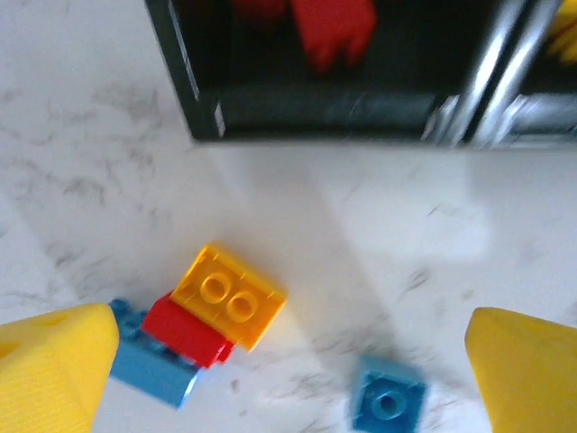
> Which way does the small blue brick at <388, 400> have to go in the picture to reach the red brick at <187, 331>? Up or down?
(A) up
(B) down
A
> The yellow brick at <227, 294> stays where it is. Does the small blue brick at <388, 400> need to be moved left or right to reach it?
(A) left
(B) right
A
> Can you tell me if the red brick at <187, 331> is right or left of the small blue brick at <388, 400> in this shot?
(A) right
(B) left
B
